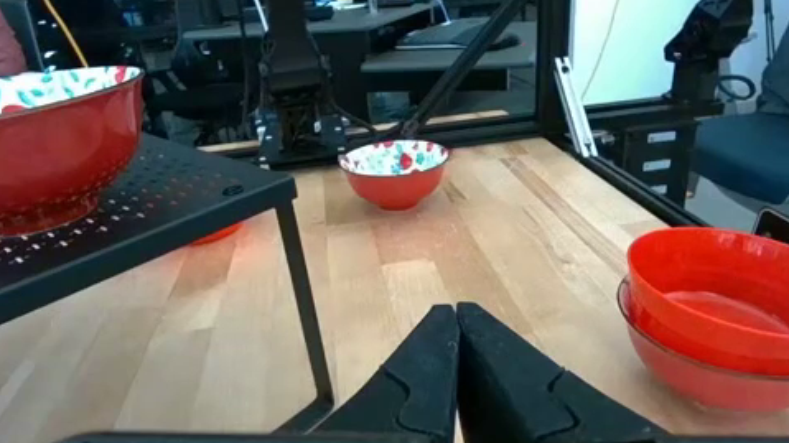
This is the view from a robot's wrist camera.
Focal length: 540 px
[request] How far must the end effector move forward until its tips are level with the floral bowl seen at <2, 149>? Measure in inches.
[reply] That'd be 3.6 in.
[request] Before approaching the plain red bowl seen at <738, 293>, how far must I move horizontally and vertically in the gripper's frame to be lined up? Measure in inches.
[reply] It's 7.8 in right and 3.7 in down in the gripper's frame.
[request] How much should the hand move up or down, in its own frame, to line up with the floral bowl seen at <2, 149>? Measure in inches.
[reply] The TCP, moving up or down in the gripper's frame to center on the floral bowl seen at <2, 149>, needs to go 0.8 in up.
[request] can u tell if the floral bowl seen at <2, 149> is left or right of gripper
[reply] I'm going with left.
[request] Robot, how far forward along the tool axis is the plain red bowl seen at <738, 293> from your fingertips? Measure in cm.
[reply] 20.8 cm along the approach axis.
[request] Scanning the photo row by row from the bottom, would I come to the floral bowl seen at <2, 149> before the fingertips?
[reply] No.
